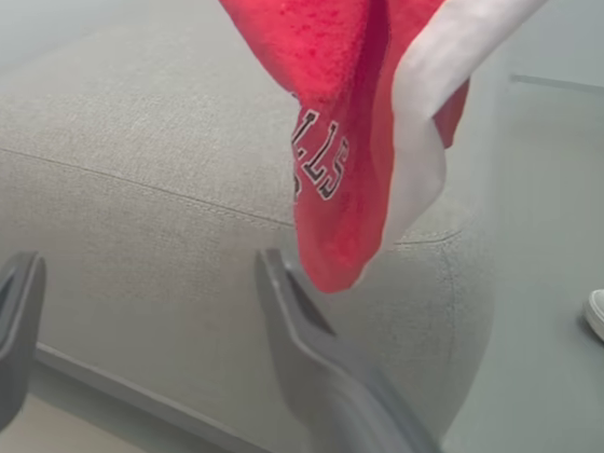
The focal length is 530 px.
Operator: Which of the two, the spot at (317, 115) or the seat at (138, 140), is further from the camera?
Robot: The seat at (138, 140).
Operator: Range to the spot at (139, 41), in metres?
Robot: 0.582 metres.
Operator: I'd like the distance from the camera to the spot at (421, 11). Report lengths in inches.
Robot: 6.6 inches.
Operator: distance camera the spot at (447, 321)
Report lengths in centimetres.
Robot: 39.8 centimetres.
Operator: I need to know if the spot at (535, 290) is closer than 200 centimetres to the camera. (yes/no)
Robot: Yes.
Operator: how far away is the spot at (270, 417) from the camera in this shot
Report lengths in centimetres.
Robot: 45.4 centimetres.
